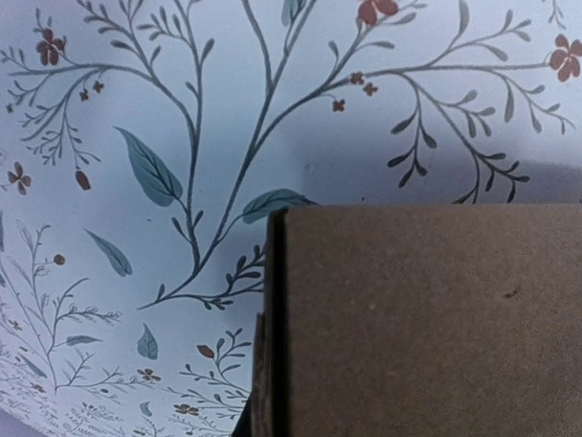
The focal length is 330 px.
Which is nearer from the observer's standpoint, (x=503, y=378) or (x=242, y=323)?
(x=503, y=378)

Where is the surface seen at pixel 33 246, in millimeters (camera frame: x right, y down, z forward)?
(-121, 14, 121)

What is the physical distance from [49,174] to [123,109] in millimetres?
46

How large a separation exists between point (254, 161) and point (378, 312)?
65 millimetres

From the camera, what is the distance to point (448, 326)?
0.049m

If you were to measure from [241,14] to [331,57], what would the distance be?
0.091 feet

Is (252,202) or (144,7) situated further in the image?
(252,202)

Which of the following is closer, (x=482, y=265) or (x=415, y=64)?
(x=482, y=265)

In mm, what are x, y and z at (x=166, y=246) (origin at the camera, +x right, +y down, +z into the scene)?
(-47, 11, 118)

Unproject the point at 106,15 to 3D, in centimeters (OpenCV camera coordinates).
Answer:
(-5.5, -6.1, 7.5)

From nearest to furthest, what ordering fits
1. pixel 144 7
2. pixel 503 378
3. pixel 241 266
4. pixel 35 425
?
1. pixel 503 378
2. pixel 144 7
3. pixel 241 266
4. pixel 35 425

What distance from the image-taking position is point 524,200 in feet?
0.344

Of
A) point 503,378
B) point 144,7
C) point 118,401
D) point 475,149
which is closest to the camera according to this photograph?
point 503,378

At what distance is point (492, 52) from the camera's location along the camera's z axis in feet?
0.259

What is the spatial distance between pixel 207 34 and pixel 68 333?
178mm

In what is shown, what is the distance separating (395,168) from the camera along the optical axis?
101 millimetres

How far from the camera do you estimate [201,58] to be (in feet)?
0.274

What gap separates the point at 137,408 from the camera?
0.201m

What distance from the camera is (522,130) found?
0.300 ft

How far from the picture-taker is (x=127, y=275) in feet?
0.416

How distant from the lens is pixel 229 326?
0.462 feet

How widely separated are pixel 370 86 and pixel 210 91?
1.84 inches
